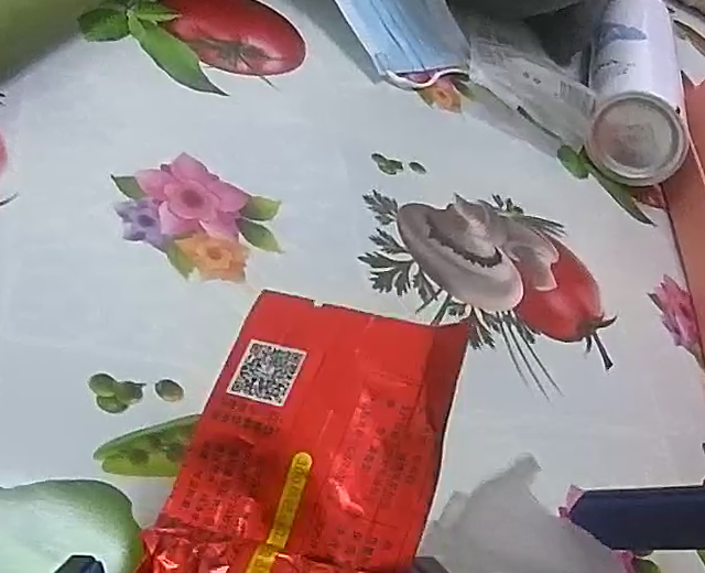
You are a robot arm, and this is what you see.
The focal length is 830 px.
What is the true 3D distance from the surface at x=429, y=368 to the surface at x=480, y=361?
Looks like 13.7 centimetres.
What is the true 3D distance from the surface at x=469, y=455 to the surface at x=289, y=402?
Looks like 11.7 centimetres.
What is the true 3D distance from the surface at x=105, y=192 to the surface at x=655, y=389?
Looks like 23.6 centimetres.
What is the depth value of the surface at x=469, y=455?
Somewhere near 26.2 centimetres.
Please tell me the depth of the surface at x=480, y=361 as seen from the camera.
Roughly 29.4 centimetres from the viewpoint.
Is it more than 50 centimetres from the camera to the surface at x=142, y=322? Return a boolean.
false
